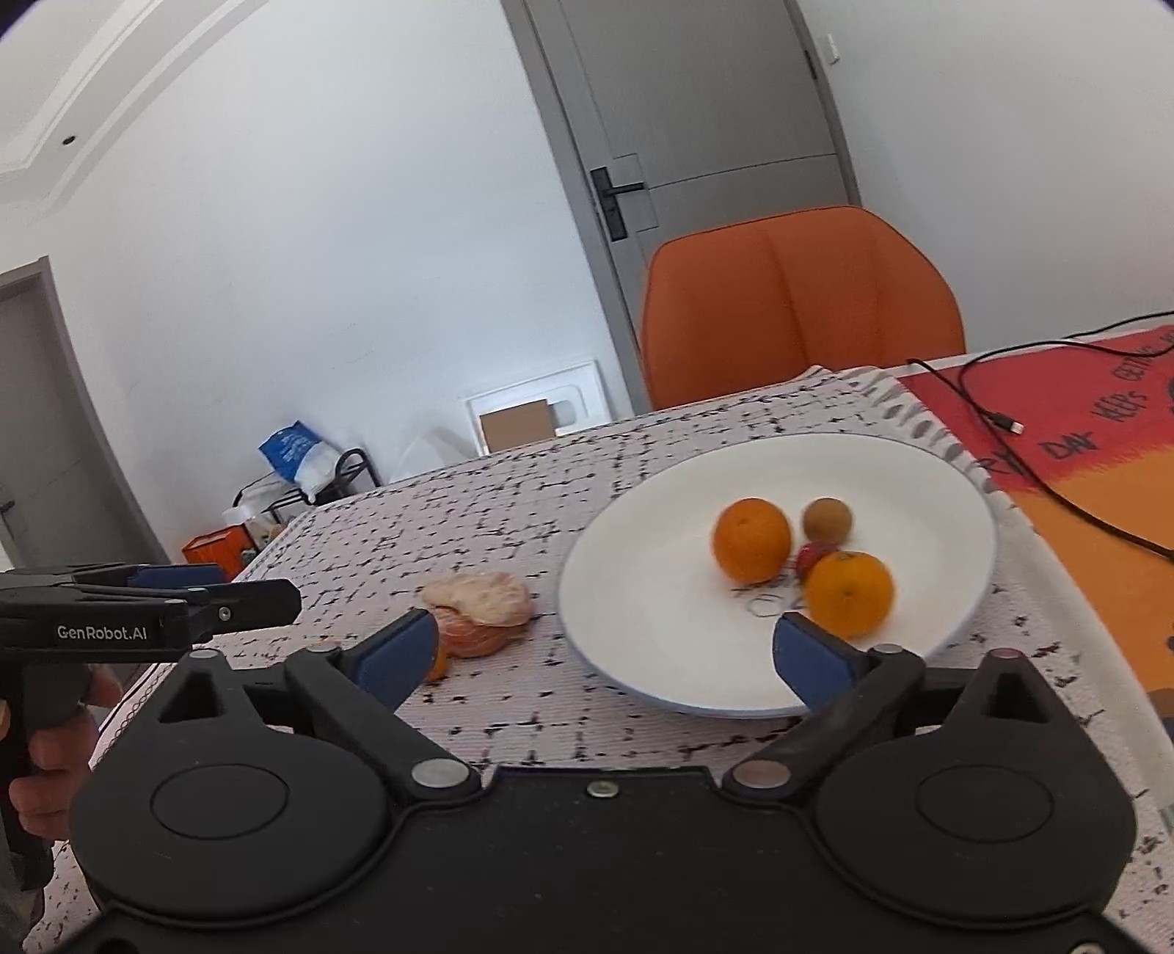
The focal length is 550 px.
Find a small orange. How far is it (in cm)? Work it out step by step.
Position in the image: (752, 531)
Edge pixels: (732, 579), (770, 503)
Size in the image = √((770 − 732)² + (579 − 503)²) = 85 px
True size ≈ 4.1 cm
Depth = focal length × true size ÷ size in the image = 550 × 4.1 ÷ 85 = 26.5 cm
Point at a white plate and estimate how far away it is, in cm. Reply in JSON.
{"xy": [650, 610], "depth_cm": 26.6}
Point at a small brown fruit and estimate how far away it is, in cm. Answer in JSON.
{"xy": [825, 518], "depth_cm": 26.1}
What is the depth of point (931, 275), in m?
0.636
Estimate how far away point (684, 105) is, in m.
1.348
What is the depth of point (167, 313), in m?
1.734
